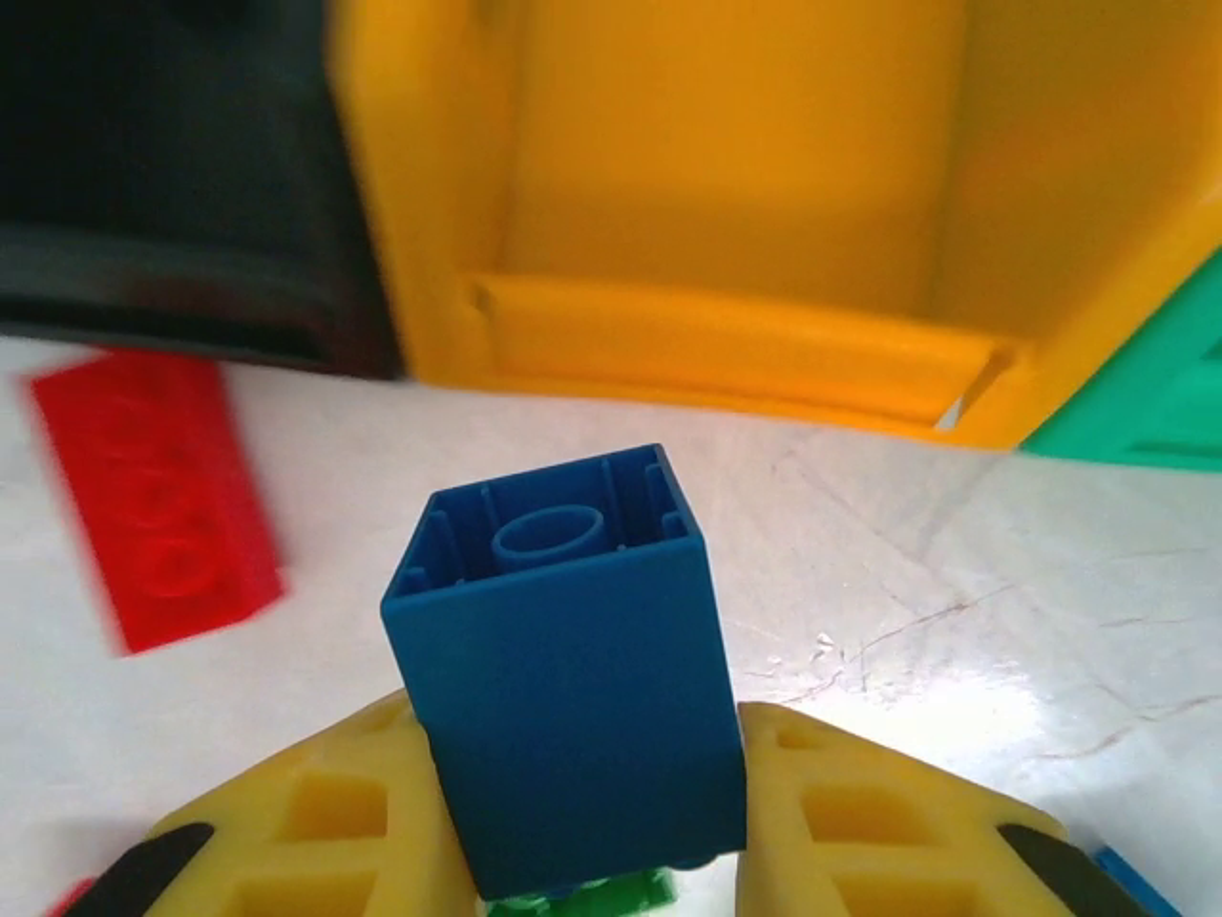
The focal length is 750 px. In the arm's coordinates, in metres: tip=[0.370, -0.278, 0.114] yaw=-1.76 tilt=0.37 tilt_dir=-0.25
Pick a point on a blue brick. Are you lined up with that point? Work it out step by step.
Blue brick: at (564, 688)
Spot straight below the gripper: (606, 744)
Offset right in the picture ≈ -0.005 m
Offset up in the picture ≈ 0.014 m
Picture right, in the arm's axes = (cos(yaw), sin(yaw)) = (cos(-1.76), sin(-1.76)) = (-0.188, -0.982)
Picture up, in the arm's axes = (-sin(yaw), cos(yaw)) = (0.982, -0.188)
Move = offset right × picture right + offset up × picture up = -0.005 × (-0.188, -0.982) + 0.014 × (0.982, -0.188) = (0.015, 0.002) m
Target = tip + move = (0.370, -0.278) + (0.015, 0.002) = (0.385, -0.276) m
Length of the move = √(0.015² + 0.002²) = 0.015 m
Lined up (within 0.02 m)? 0.015 < 0.02, so yes
